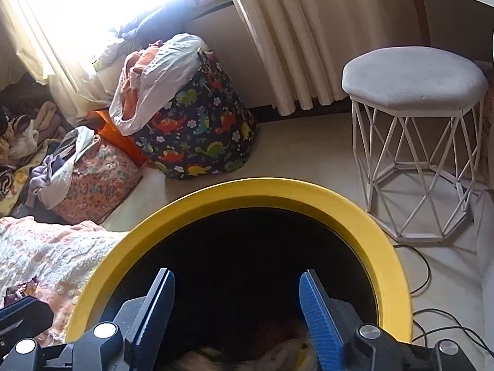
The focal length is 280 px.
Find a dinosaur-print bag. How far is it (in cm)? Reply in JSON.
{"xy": [204, 128], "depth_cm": 109.5}
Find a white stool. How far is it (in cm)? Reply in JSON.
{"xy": [404, 84], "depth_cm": 44.3}
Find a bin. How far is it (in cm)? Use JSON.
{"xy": [237, 245], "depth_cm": 28.7}
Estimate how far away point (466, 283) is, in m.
0.527
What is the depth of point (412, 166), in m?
0.824
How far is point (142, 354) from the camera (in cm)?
7.4
